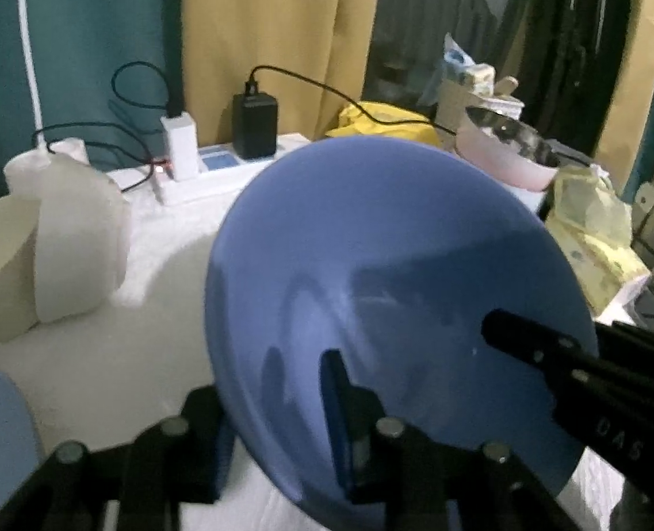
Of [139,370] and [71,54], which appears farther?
[71,54]

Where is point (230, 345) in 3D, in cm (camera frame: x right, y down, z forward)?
(-2.5, 2.1, 8.9)

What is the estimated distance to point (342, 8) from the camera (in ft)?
1.04

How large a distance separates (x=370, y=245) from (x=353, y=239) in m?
0.01

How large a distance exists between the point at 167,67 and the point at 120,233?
0.24 m

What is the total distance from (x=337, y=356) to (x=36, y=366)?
201mm

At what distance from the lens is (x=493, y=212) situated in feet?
0.57

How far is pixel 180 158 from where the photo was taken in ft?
0.96

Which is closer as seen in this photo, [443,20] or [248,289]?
[248,289]

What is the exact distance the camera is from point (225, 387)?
81 mm

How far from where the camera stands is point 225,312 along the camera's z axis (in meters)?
0.10

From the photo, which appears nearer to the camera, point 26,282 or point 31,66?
point 26,282

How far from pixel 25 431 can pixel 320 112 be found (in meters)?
0.43

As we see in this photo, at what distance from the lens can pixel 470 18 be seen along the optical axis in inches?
30.41

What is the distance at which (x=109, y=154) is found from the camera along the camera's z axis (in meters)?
0.32

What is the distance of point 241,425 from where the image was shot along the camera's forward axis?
3.02 inches

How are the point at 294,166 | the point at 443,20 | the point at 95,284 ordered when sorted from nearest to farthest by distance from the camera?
the point at 294,166 → the point at 95,284 → the point at 443,20

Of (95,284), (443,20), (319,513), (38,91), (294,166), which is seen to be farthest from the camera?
(443,20)

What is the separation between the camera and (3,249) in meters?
0.19

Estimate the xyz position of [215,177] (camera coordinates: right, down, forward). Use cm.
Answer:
(-10.7, -8.8, 32.8)

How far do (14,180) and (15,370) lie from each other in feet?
0.61

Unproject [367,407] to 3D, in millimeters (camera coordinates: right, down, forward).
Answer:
(12, 39, 92)

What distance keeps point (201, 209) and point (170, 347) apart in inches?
6.18
